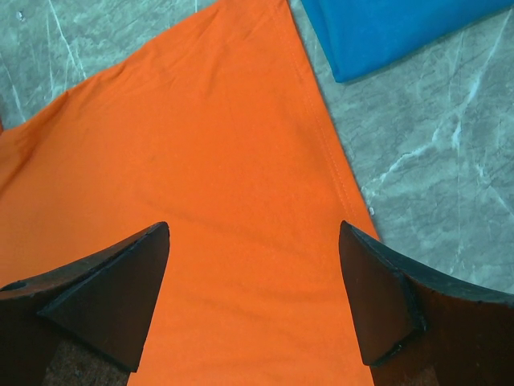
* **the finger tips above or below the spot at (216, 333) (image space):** above
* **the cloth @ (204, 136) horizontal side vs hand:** left
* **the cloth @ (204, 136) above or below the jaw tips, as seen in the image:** above
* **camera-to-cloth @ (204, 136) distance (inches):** 12.7
